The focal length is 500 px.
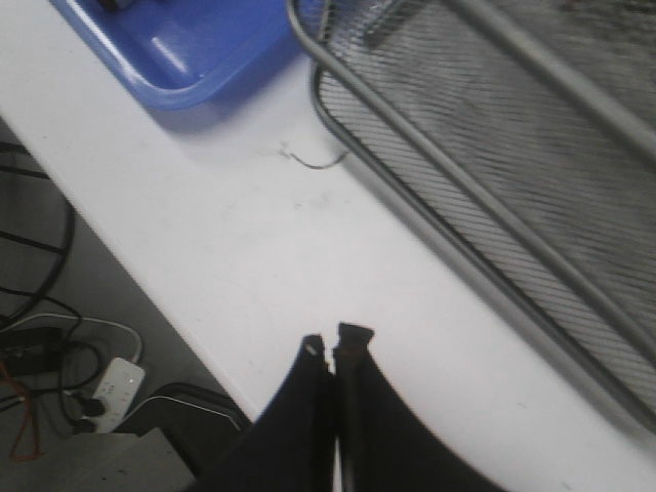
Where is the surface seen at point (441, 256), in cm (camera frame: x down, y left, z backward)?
(1.1, -5.4, -25.0)

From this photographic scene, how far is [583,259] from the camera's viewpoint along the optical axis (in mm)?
211

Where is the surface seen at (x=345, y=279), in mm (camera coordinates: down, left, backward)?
(22, -7, -255)

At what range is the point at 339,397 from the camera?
91 mm

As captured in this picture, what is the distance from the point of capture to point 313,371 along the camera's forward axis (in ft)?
0.307

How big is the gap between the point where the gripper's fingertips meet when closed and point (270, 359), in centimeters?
14.3

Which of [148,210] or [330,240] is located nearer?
[330,240]

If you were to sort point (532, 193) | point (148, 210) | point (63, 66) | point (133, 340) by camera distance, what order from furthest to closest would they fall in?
point (133, 340), point (63, 66), point (148, 210), point (532, 193)

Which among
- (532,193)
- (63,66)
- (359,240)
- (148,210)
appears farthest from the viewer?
(63,66)

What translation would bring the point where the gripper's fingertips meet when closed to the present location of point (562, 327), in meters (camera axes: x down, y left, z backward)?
(0.005, -0.092, -0.085)

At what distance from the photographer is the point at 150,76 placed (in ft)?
0.917

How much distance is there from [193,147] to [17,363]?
2.897 feet

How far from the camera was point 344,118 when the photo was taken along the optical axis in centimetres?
25.4

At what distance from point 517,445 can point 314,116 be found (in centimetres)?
19.3

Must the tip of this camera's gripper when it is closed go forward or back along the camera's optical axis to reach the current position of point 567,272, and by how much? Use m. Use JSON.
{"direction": "forward", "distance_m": 0.081}

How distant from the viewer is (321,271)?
0.259 meters

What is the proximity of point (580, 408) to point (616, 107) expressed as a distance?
0.540 feet

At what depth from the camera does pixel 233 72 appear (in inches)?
10.72

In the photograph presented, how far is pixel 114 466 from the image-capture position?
0.612 m

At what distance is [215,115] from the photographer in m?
0.290

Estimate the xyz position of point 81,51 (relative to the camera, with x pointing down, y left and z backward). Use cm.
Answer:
(-11.5, 15.7, -31.7)

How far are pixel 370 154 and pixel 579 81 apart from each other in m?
0.123

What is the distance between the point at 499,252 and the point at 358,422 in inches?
6.19

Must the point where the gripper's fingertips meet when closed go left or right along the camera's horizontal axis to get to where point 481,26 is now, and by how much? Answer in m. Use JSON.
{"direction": "right", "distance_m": 0.042}

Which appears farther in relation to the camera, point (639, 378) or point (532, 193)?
point (532, 193)

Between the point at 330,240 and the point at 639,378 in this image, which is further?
the point at 330,240

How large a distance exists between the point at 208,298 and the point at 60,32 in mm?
204
